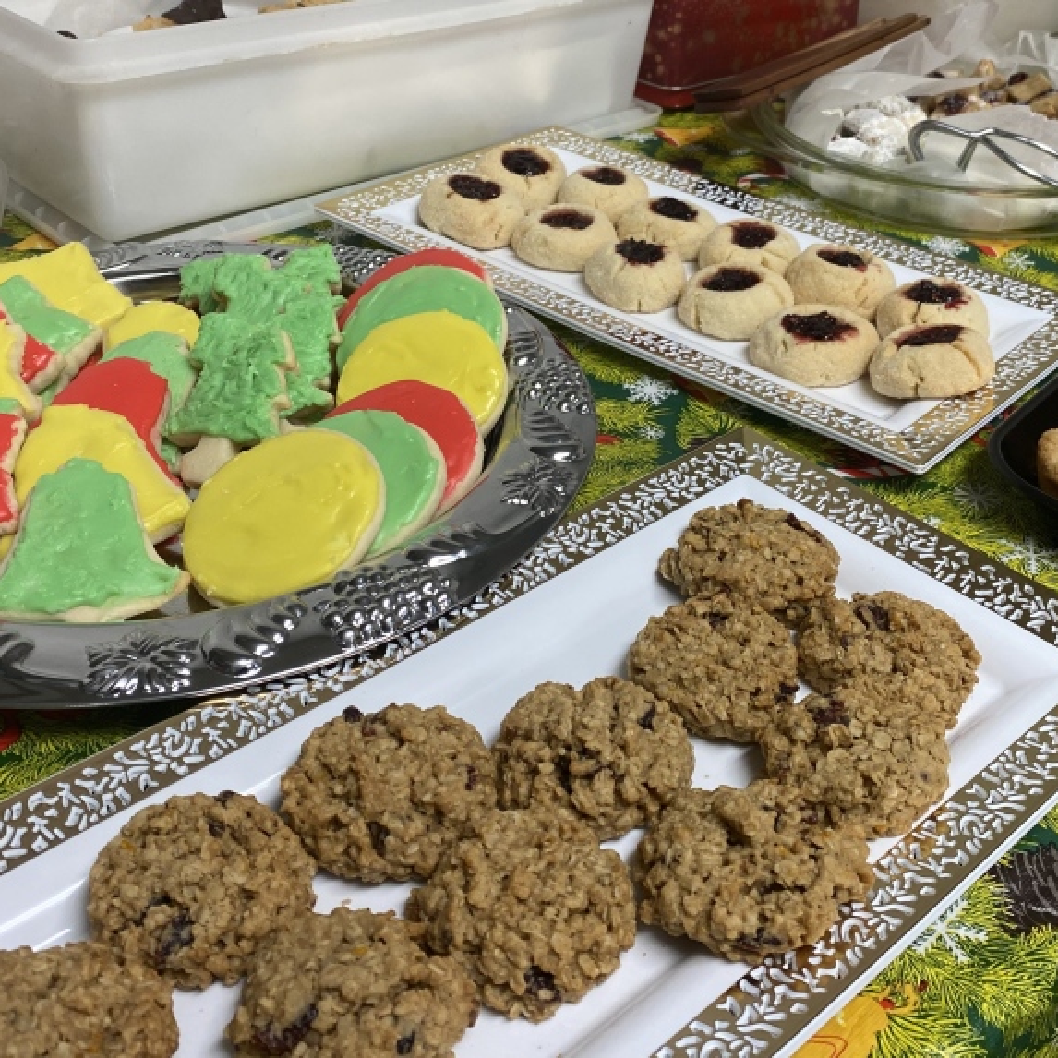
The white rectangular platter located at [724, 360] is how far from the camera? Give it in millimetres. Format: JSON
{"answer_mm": 678}
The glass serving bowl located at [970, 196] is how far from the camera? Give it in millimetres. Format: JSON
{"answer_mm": 823}
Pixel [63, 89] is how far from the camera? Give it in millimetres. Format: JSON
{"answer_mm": 701}
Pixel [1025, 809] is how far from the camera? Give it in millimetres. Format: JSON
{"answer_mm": 471}
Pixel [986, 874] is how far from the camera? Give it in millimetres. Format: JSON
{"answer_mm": 466}
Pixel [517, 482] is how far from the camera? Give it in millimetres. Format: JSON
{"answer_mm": 564}
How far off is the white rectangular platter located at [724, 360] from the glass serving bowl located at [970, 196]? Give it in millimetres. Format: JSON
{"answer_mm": 223}
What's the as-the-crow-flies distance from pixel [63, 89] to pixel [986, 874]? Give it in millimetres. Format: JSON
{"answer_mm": 513}
